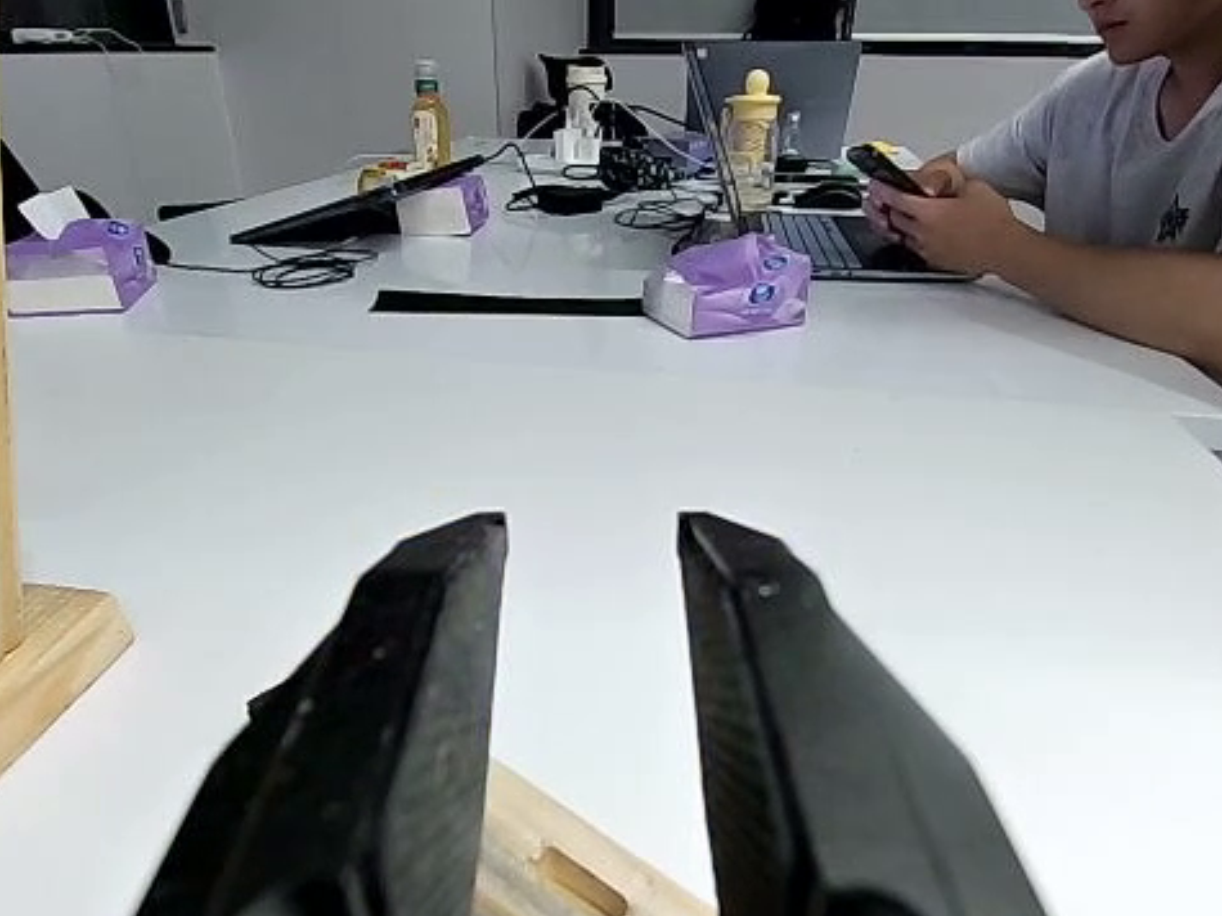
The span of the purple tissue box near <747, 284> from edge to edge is 7.4 cm.
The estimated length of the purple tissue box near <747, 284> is 13.6 cm.
